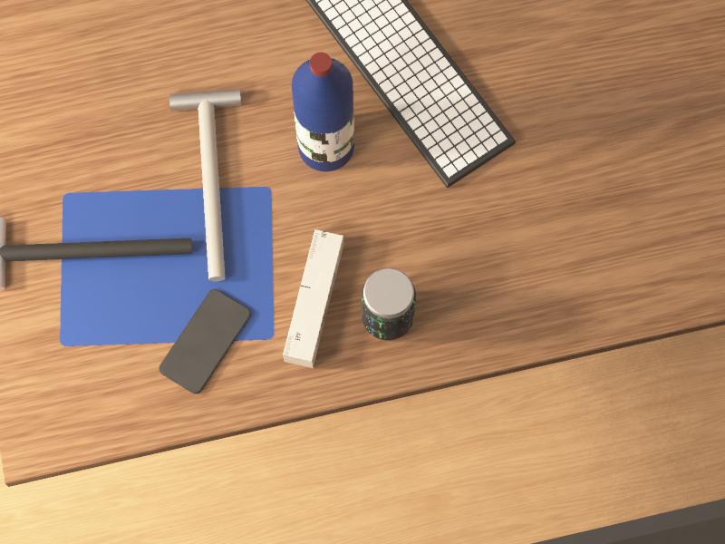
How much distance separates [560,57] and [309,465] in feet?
3.590

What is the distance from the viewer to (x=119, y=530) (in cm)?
336.9

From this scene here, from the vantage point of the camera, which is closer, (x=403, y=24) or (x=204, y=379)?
(x=204, y=379)

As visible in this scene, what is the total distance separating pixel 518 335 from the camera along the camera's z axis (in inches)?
101.02

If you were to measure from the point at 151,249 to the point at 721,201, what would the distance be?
0.876m

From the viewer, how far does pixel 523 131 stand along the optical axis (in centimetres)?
266.5

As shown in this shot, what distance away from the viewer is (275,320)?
257.4cm

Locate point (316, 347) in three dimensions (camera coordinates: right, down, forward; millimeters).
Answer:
(-68, 112, 2538)

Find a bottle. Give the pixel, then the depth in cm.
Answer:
[323, 112], 242.3 cm

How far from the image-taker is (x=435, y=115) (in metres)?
2.656

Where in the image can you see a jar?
[388, 304]

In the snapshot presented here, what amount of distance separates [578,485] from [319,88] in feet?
4.282

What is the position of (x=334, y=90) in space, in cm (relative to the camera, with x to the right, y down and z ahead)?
(-3.9, -25.6, 240.2)

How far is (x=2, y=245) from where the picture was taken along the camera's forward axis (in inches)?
101.90

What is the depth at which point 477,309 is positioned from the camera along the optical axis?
2.578 meters

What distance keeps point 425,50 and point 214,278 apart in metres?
0.496

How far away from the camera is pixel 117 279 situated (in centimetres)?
259.4

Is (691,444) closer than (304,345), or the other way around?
(304,345)

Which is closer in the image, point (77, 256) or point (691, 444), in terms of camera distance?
point (77, 256)
